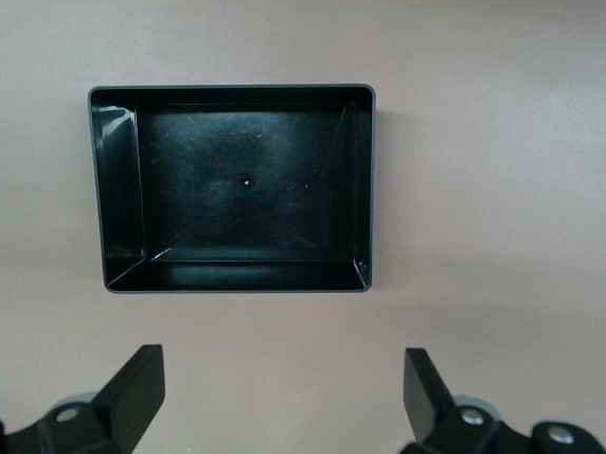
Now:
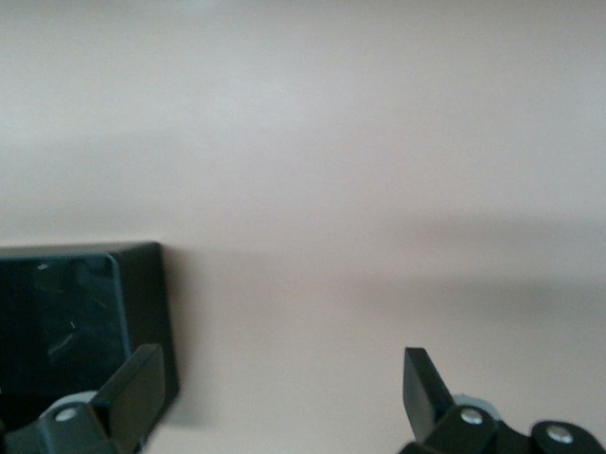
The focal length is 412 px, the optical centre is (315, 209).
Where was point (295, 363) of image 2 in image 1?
[49, 244]
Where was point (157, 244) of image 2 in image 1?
out of view
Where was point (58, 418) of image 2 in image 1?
on the gripper
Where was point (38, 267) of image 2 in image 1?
out of view
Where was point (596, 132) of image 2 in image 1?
[301, 75]
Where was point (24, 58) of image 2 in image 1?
out of view
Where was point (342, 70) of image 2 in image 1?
out of view
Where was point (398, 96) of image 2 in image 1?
[154, 20]
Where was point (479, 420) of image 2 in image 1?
on the gripper
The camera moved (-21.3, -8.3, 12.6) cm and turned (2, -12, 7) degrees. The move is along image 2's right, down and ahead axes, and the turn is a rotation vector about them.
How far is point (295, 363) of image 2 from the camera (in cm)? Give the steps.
In image 1: (49, 244)
Lens distortion: small
Without the rotation = (49, 244) rotated by (-2, 12, -7) degrees = (163, 278)
Disparity in x = 163 - 295 = -132 px
Pixels from centre = 163 - 315 = -152 px
Depth = (focal length * move right - pixels from centre * move ahead) / disparity = (412 * (-21.3) - (-152) * 12.6) / (-132) = (-8775.6 - (-1915.2)) / (-132) = -6860.4 / (-132) = 52.0 cm
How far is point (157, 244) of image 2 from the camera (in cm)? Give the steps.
In image 1: out of view, so can't triangulate
Depth by eye ~ 52.2 cm
